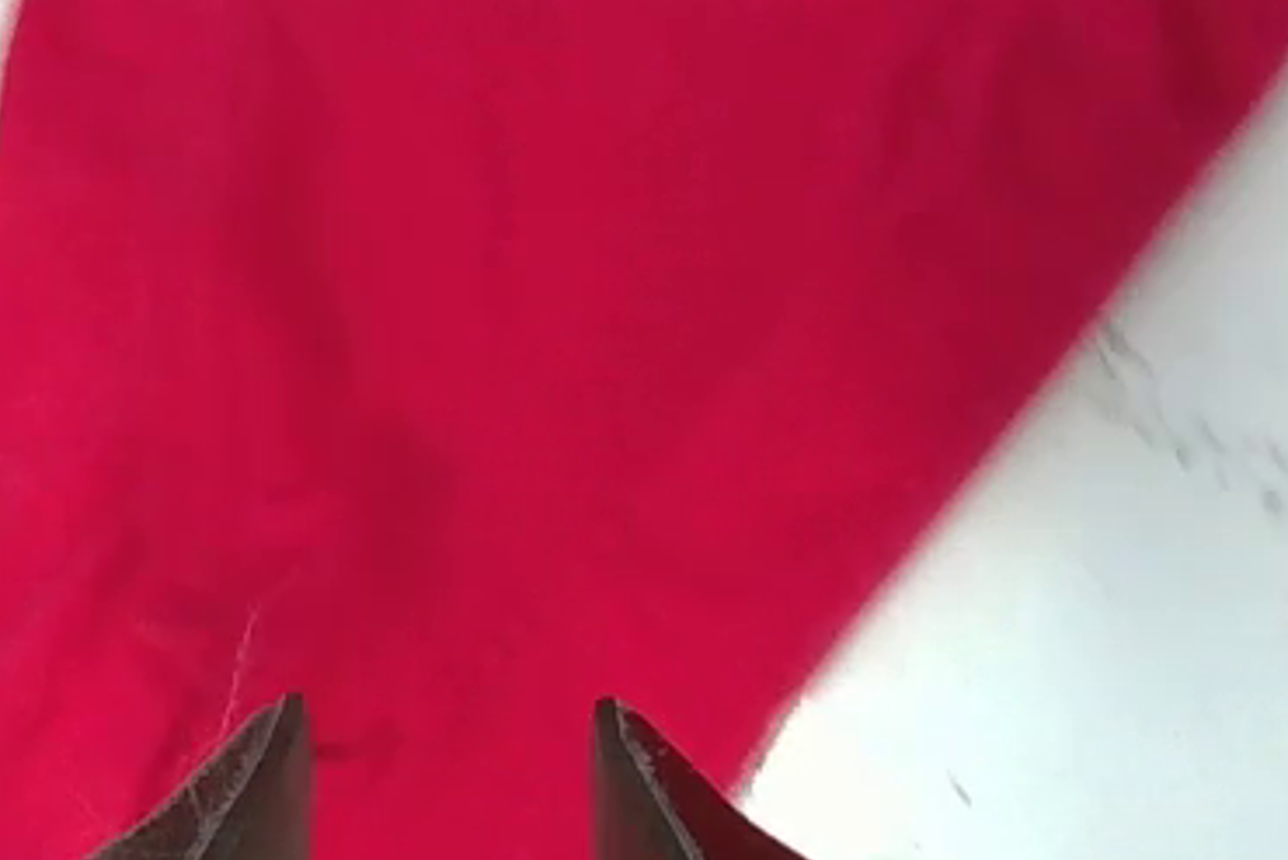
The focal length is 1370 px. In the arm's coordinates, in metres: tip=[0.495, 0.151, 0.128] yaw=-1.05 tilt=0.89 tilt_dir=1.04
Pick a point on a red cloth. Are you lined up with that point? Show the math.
Red cloth: pixel (576, 154)
Spot straight below the gripper: (775, 599)
Error right in the image ≈ -0.036 m
Error up in the image ≈ 0.080 m
Image right, in the arm's axes = (cos(yaw), sin(yaw)) = (cos(-1.05), sin(-1.05)) = (0.498, -0.867)
Image up, in the arm's axes = (-sin(yaw), cos(yaw)) = (0.867, 0.498)
Move = error right × image right + error up × image up = -0.036 × (0.498, -0.867) + 0.080 × (0.867, 0.498) = (0.051, 0.071) m
New position = tip + move = (0.495, 0.151) + (0.051, 0.071) = (0.546, 0.222) m
Distance to move = √(0.051² + 0.071²) = 0.087 m
Lined up (within 0.02 m)? 0.087 ≥ 0.02, so no
